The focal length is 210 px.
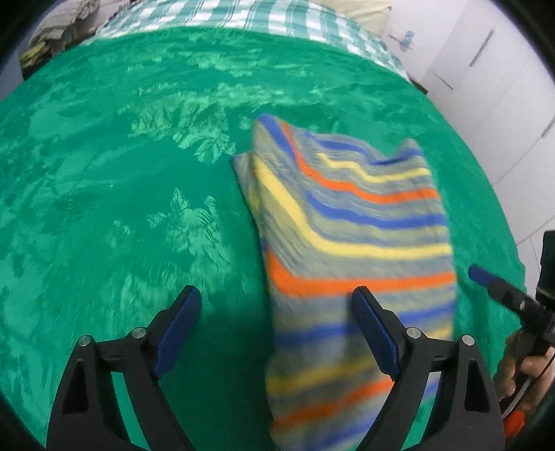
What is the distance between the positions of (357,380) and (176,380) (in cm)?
10.5

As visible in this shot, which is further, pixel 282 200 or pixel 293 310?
pixel 282 200

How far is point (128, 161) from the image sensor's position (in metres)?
0.144

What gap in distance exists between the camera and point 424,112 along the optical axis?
0.447m

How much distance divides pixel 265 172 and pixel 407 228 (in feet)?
0.405

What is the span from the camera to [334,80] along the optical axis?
1.104 feet

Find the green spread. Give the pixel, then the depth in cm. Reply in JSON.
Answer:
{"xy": [138, 173], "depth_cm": 14.2}

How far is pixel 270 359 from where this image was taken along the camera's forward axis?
0.356ft

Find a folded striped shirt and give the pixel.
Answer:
(350, 243)

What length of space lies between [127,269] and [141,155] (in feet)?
0.326

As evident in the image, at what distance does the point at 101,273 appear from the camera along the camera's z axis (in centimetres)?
10.4

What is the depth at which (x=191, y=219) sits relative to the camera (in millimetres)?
139

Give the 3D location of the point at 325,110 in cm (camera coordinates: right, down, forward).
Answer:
(6.9, -16.1, 25.0)

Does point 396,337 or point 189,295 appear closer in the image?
point 396,337

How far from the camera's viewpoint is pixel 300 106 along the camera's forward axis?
0.239 meters

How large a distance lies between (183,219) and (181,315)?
0.237 feet

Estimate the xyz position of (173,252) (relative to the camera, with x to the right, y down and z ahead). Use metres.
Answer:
(-0.064, 0.014, 0.126)

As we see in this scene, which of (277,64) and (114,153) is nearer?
(114,153)

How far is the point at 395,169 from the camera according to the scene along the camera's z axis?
0.597ft
